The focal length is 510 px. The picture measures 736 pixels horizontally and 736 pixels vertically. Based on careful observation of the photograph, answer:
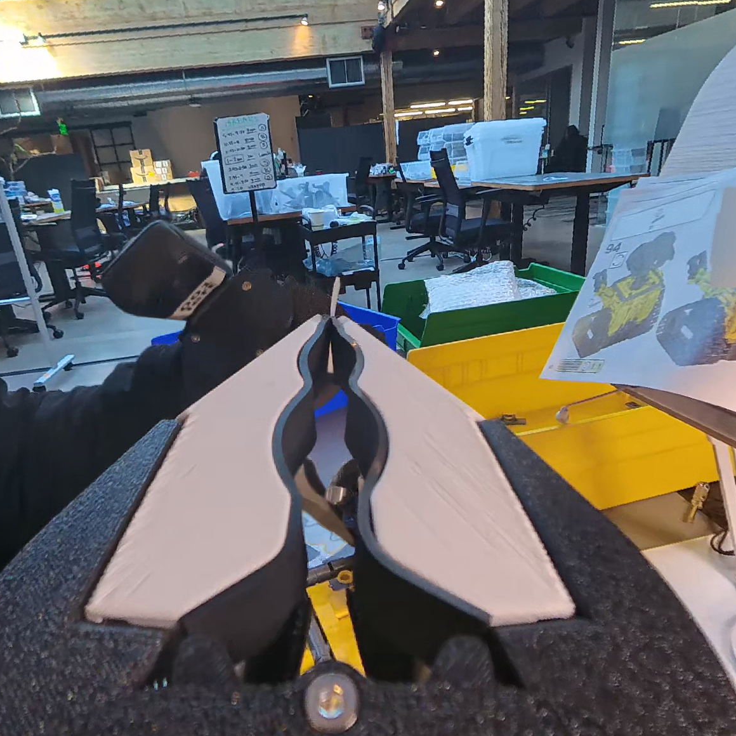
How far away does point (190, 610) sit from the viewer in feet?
0.204

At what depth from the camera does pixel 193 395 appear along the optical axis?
0.294 m

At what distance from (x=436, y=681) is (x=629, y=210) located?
36.6cm

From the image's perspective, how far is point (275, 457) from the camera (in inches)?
3.39

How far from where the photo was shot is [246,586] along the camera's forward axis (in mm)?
66

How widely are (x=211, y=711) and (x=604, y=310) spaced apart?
32.9 centimetres

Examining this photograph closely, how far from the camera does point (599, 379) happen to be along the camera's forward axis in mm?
295

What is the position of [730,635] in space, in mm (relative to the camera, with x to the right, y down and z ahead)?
(224, 167, 333)

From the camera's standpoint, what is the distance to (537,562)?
2.81 inches

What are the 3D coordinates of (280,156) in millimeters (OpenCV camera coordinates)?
(-760, -1768, 4257)

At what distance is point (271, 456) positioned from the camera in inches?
3.38

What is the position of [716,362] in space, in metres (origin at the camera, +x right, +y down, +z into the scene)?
(0.153, -0.002, 0.237)

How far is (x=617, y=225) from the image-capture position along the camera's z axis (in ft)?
1.175

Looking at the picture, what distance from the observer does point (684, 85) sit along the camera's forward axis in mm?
4855
